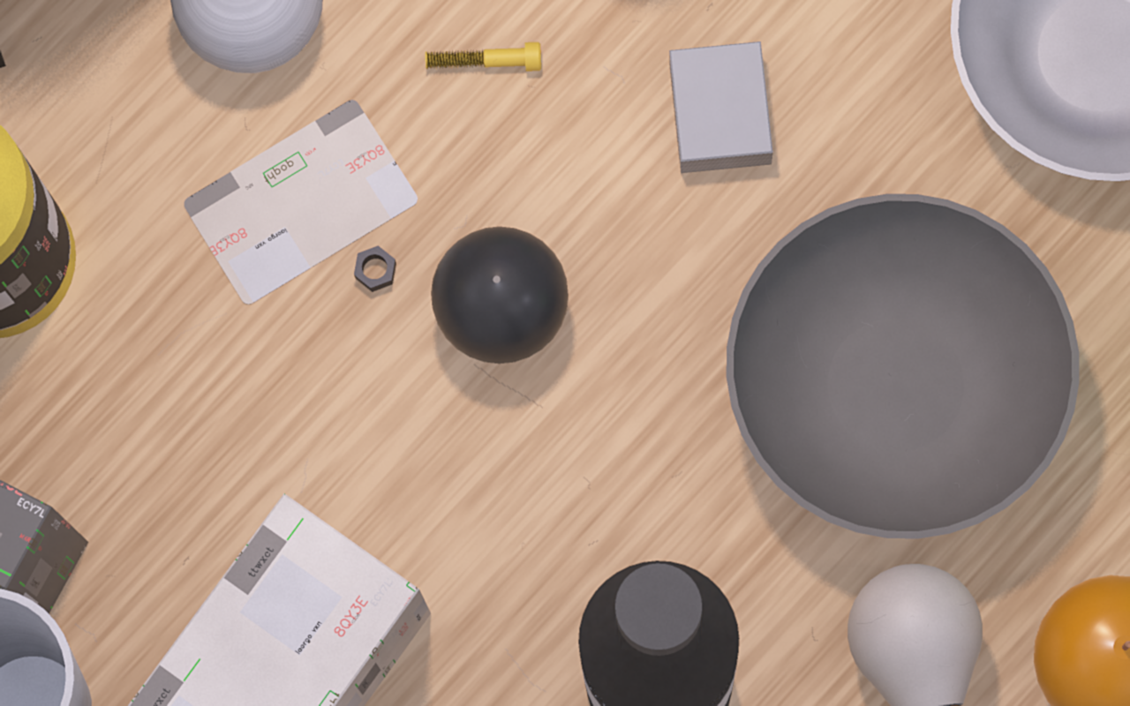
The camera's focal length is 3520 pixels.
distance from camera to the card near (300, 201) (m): 1.49
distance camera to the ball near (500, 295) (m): 1.42
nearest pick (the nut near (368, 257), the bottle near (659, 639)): bottle
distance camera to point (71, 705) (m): 1.35
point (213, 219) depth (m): 1.49
